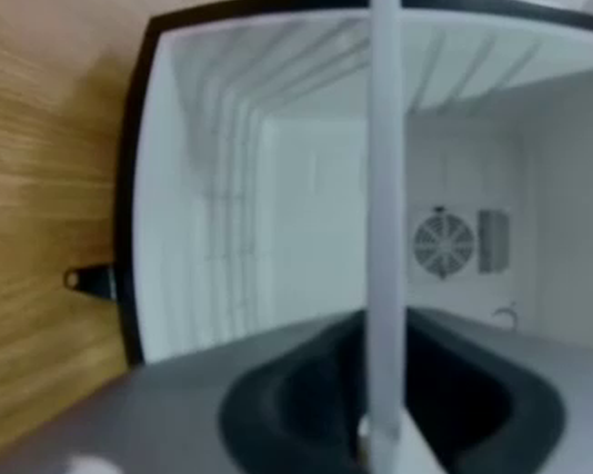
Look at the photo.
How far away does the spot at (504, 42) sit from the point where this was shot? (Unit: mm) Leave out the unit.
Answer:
128
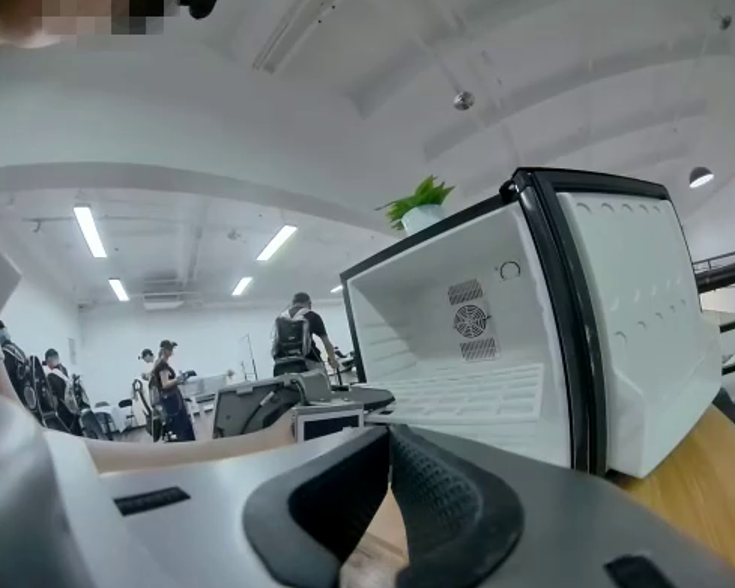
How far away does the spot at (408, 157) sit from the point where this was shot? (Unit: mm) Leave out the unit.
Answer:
2908
